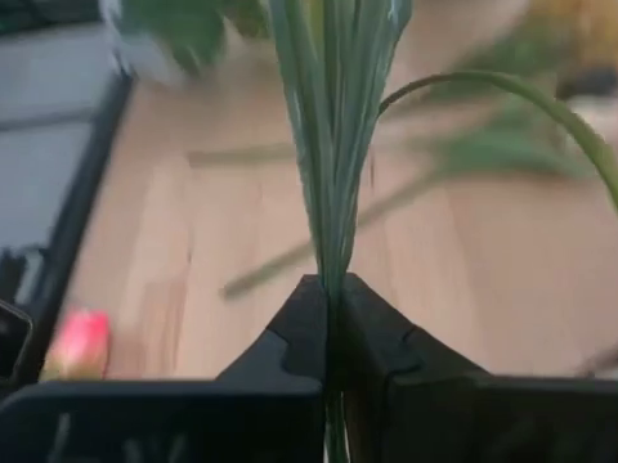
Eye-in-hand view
**Tell me how far into the scene the point at (398,129) sits, measured from the camera.
1. 8.0 inches
2. 13.7 inches**
2.

**distance camera the point at (335,385)
1. 6.7 inches
2. 3.6 inches**
2.

**how far away is the point at (170,214) from the camera in this shot
1. 1.3 inches
2. 2.8 inches
3. 5.9 inches
4. 12.8 inches**
4.

